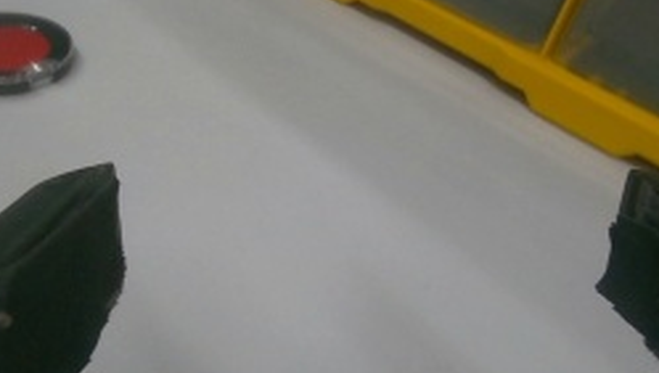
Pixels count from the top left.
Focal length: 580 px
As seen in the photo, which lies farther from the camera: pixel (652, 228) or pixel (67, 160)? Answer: Pixel (67, 160)
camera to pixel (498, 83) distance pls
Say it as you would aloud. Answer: Thirty-four centimetres
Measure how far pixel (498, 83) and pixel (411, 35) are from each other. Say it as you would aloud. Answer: Six centimetres
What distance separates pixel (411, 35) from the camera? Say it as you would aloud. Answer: Thirty-six centimetres
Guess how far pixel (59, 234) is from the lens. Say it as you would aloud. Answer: Seven centimetres
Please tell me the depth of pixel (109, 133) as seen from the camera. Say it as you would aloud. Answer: Twenty-four centimetres
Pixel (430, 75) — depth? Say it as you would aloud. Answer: Thirty-three centimetres
